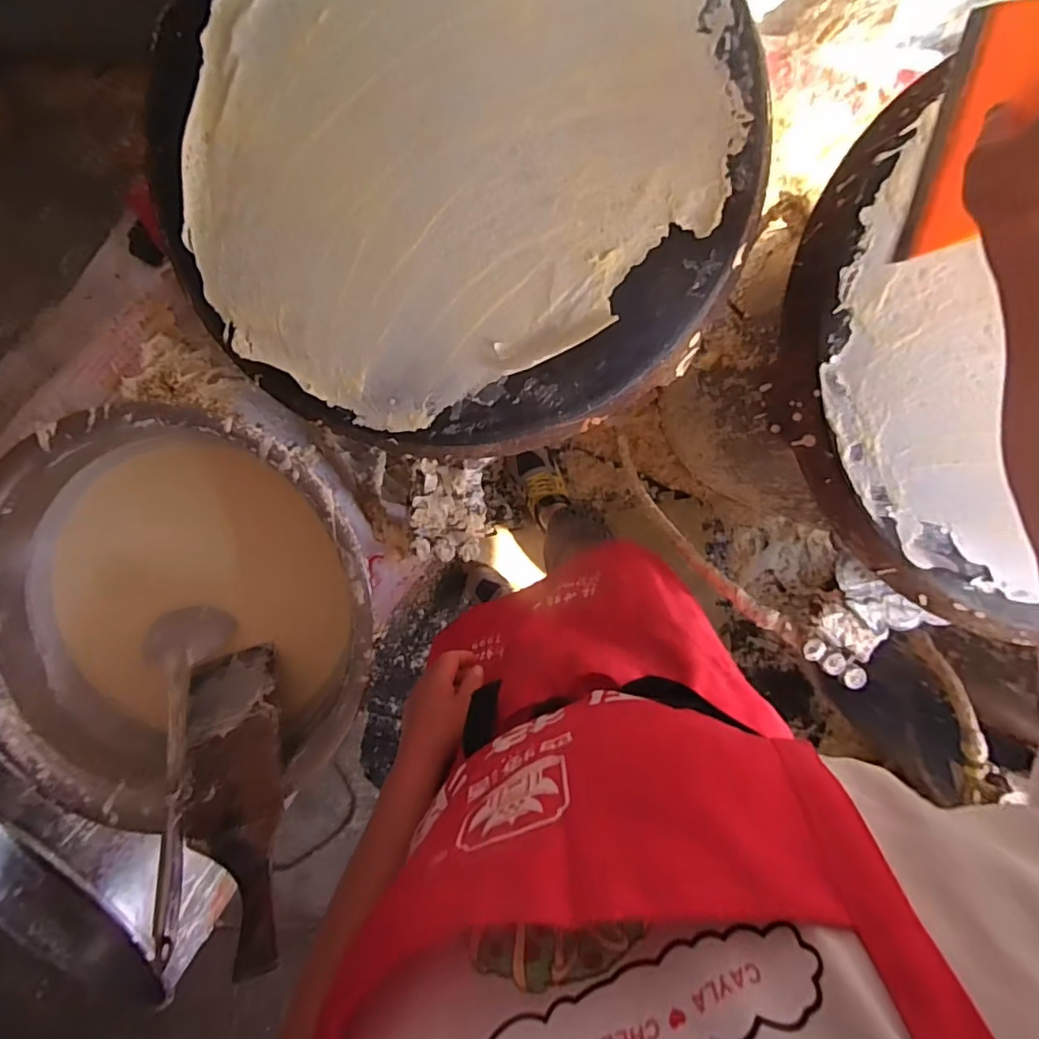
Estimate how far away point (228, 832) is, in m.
0.61
